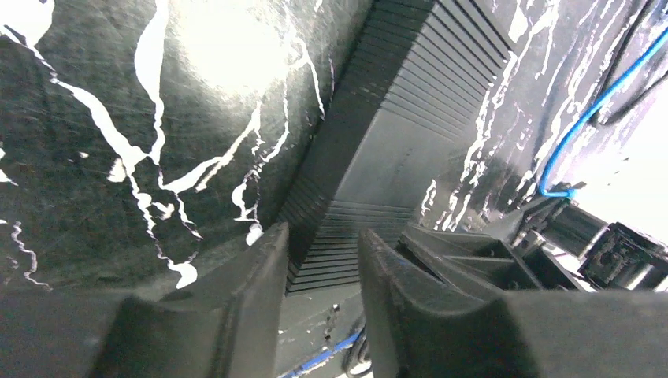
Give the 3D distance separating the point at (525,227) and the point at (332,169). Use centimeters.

Roughly 39.9 cm

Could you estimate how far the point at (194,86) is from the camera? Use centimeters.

Roughly 10.5 cm

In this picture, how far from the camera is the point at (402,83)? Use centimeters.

Roughly 12.2 cm

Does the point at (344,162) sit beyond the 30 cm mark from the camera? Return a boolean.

False

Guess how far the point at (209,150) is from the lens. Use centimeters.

Roughly 12.0 cm

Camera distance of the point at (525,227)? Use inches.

Roughly 17.3 in

